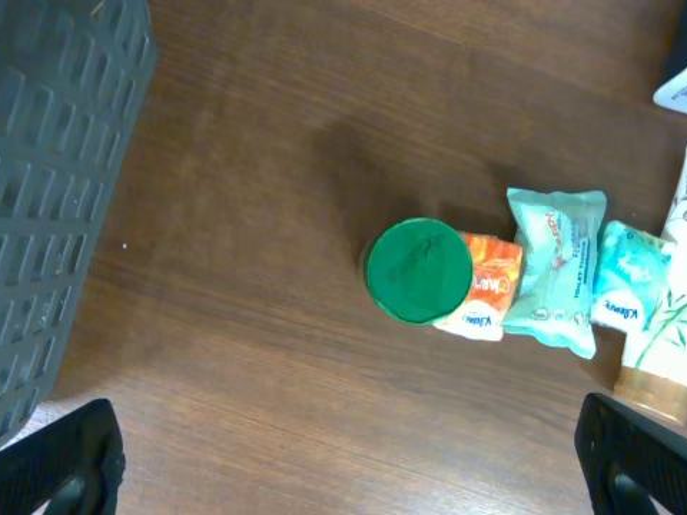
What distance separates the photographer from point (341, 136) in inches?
14.51

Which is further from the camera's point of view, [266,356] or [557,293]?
[266,356]

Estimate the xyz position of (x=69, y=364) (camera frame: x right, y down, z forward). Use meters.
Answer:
(-0.216, 0.084, 0.368)

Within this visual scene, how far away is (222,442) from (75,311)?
0.506ft

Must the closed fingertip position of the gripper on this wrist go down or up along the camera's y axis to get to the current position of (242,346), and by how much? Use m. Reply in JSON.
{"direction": "down", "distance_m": 0.037}

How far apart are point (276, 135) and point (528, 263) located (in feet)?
0.71

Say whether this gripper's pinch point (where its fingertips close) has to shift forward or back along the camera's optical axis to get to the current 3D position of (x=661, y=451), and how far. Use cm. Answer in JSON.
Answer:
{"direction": "back", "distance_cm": 2.5}

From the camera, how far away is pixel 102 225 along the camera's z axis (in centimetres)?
36.5

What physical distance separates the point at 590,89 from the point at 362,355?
0.28m

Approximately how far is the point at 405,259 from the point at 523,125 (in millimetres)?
175

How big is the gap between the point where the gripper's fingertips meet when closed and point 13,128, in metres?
0.21

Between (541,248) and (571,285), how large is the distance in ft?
0.11

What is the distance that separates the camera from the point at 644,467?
7.2 centimetres

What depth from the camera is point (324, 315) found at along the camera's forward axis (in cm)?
36.9

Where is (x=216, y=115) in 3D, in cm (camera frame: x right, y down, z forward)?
(-10.0, -11.2, 36.7)

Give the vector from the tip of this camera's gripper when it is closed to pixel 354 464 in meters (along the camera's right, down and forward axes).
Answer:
(0.008, 0.132, 0.276)

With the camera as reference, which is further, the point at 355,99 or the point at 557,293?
the point at 355,99

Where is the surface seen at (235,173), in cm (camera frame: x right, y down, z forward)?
(-8.5, -6.6, 36.8)

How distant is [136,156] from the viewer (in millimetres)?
367

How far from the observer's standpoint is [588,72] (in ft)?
1.21

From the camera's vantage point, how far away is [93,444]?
0.289 ft

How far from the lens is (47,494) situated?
7.6 cm

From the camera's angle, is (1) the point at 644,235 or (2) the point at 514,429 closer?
(1) the point at 644,235

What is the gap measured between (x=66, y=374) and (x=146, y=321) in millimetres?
76

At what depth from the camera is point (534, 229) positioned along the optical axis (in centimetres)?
33.8
